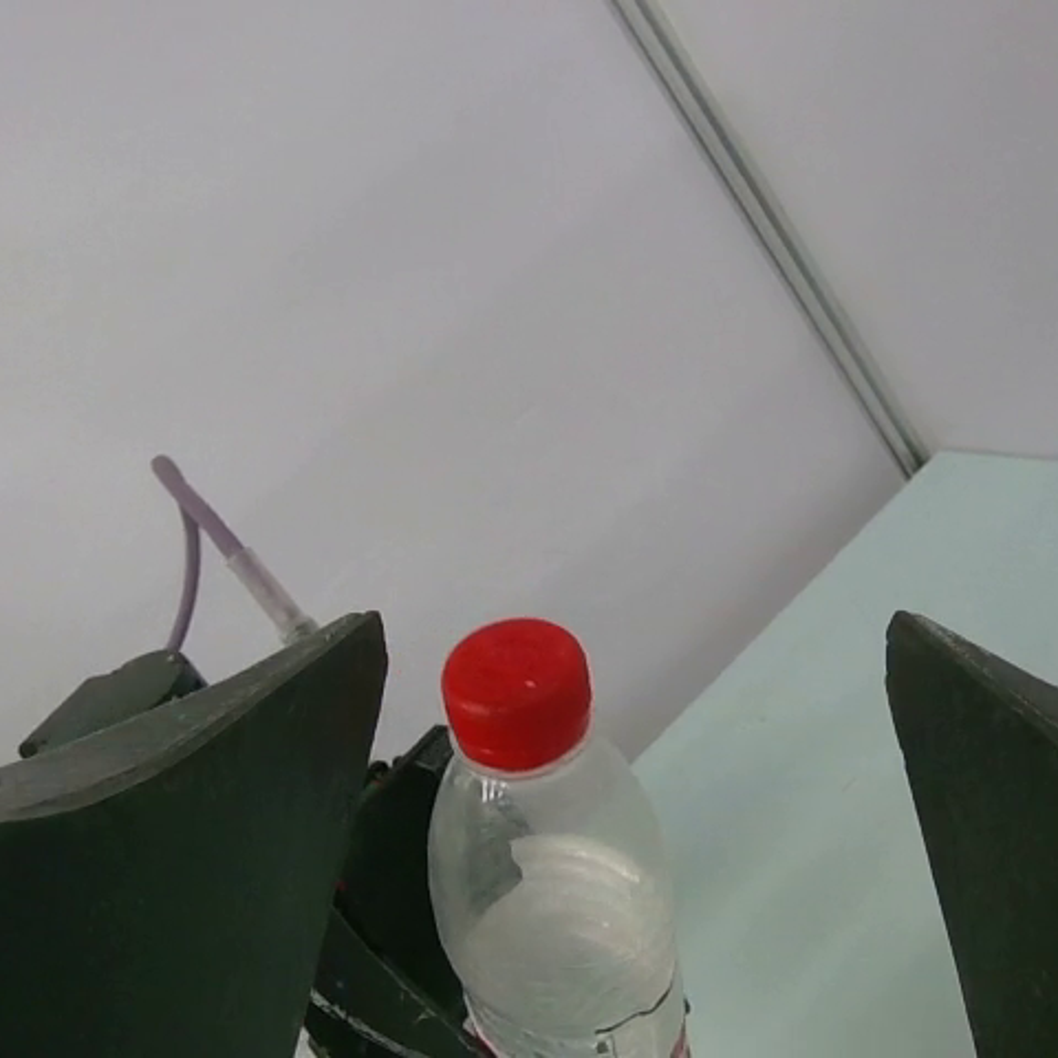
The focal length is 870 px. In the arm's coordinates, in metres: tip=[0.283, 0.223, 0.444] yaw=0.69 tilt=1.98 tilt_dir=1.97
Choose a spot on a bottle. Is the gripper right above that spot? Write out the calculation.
Bottle: at (549, 871)
Spot straight below the gripper: below the image
Error right in the image: about -0.063 m
Error up in the image: about 0.029 m
Image right, in the arm's axes = (cos(yaw), sin(yaw)) = (cos(0.69), sin(0.69)) = (0.771, 0.637)
Image up, in the arm's axes = (-sin(yaw), cos(yaw)) = (-0.637, 0.771)
Move = error right * image right + error up * image up = -0.063 * (0.771, 0.637) + 0.029 * (-0.637, 0.771) = (-0.067, -0.018) m
Goal = tip + move = (0.283, 0.223) + (-0.067, -0.018) = (0.216, 0.205) m
Length of the move = sqrt((-0.067)^2 + (-0.018)^2) = 0.069 m
Lined up (within 0.02 m)? 0.069 >= 0.02, so no
